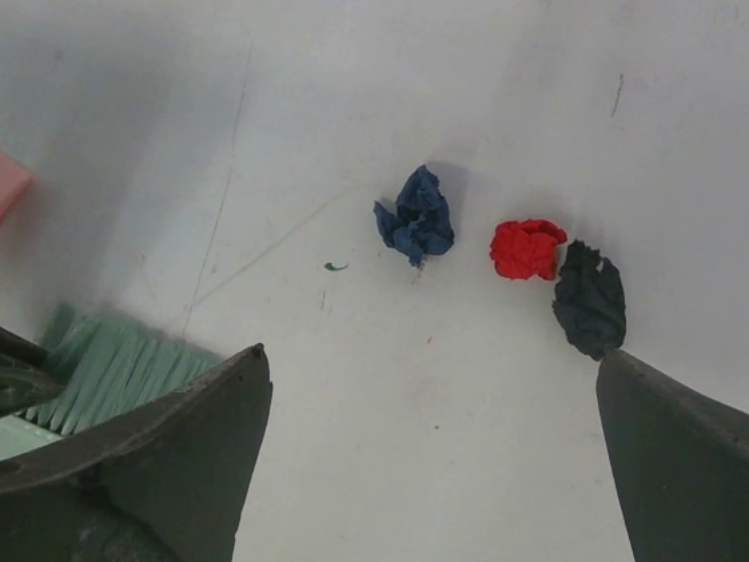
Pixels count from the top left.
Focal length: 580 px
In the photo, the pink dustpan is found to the left of the gripper.
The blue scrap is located 13 cm from the end effector's fingertips.
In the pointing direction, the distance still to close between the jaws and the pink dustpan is 16 cm.
